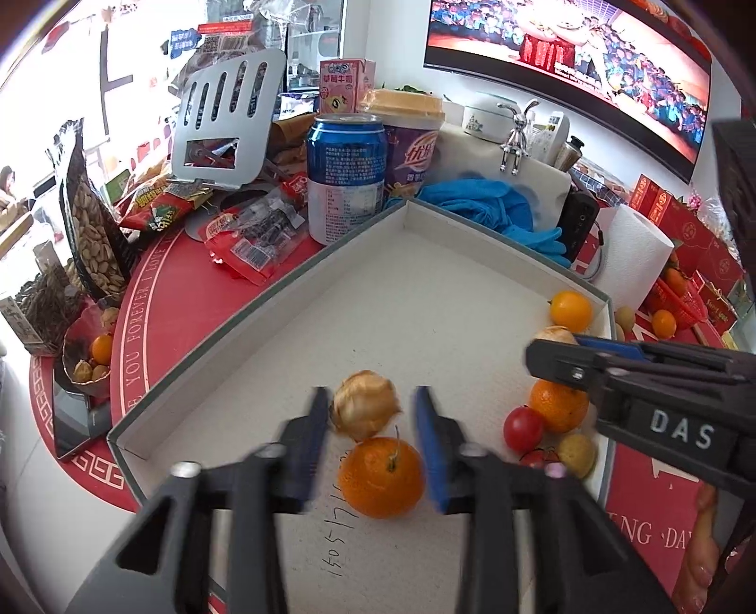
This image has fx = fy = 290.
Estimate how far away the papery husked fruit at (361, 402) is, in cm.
11.6
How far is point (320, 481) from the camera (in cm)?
11.9
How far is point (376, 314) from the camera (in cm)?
19.3
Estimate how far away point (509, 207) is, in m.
0.25
